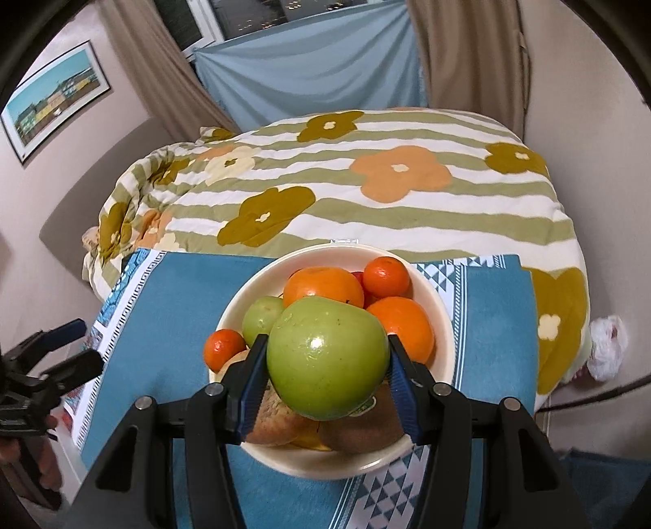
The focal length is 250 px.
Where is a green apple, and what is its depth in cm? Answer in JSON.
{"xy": [326, 348], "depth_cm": 8.5}
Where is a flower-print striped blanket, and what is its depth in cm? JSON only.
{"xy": [421, 184], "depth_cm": 58.8}
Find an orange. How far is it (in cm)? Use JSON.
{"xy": [401, 316], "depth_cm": 15.8}
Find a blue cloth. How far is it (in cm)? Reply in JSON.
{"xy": [344, 66], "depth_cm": 97.7}
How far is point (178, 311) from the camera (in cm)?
29.2
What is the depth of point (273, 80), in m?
1.10
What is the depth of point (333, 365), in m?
0.08
